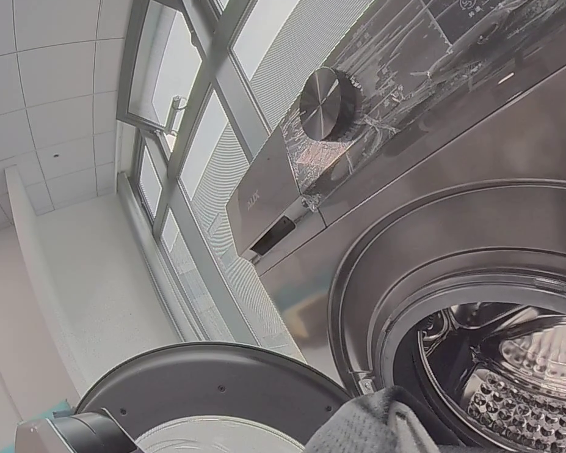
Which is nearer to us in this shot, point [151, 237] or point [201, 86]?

Going with point [201, 86].

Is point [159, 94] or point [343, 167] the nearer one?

Point [343, 167] is closer to the camera.

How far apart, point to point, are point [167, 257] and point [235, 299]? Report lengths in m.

It's about 1.53 metres.

